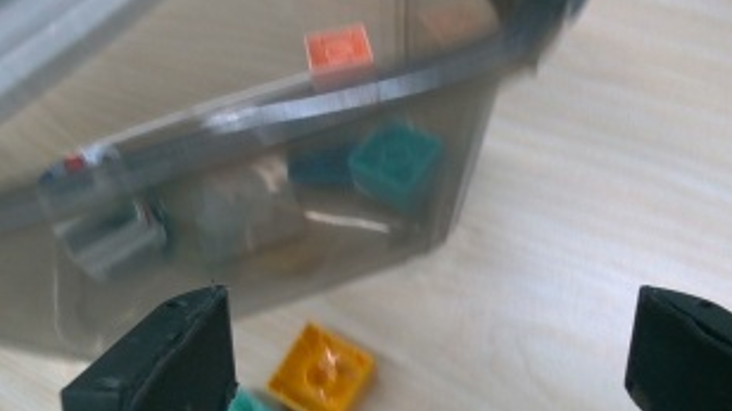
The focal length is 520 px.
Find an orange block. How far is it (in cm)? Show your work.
Position in the image: (324, 376)
Edge pixels: (286, 356), (357, 399)
Size in the image = √((357 - 286)² + (399 - 356)²) = 83 px
Physical size ≈ 3.3 cm
Distance from the camera = focal length · physical size / size in the image = 520 · 3.3 / 83 = 20.7 cm
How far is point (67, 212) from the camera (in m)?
0.111
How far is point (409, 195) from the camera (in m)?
0.180
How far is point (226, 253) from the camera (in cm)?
17.6
